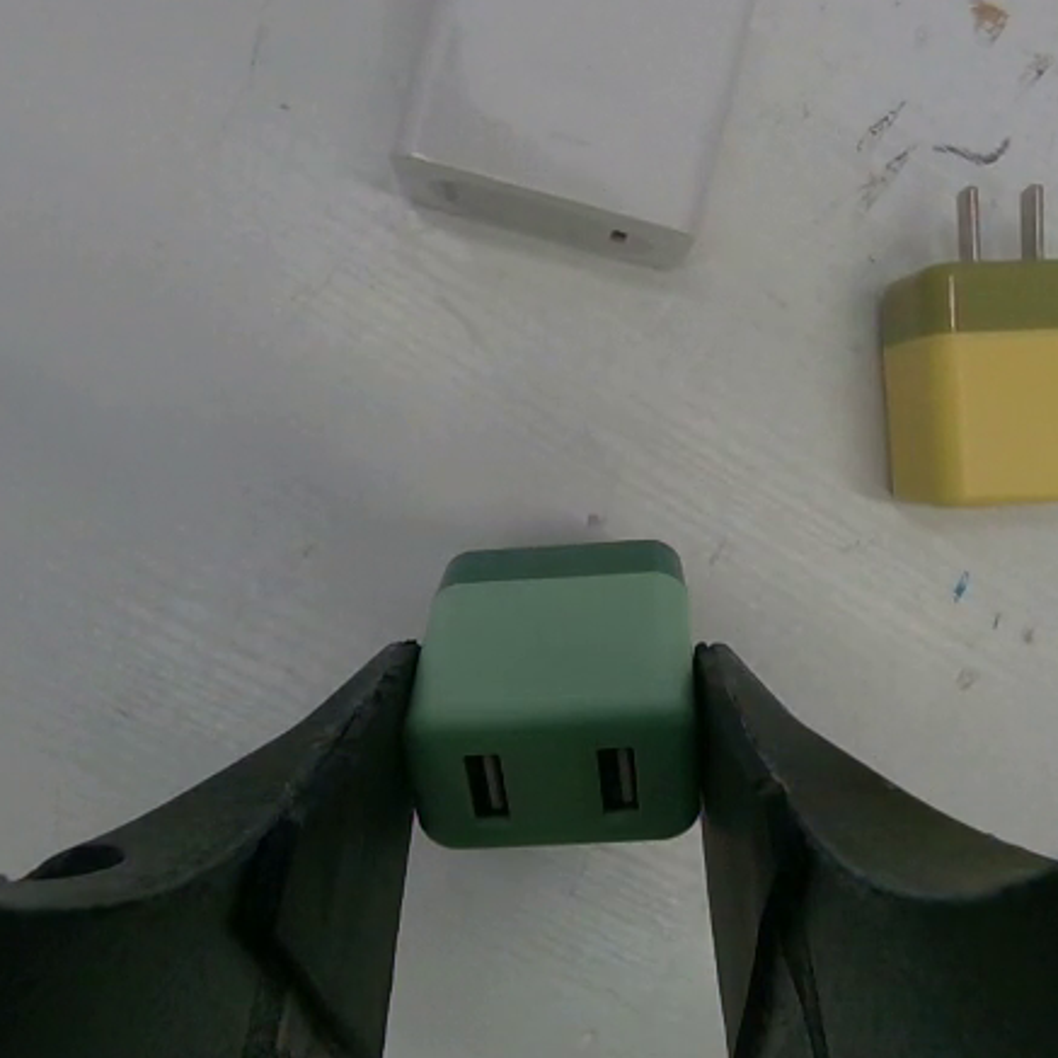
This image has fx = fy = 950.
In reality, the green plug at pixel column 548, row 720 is 1.5 in wide.
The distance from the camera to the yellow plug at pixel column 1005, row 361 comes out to 6.6 in.
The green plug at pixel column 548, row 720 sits 4.9 in from the camera.
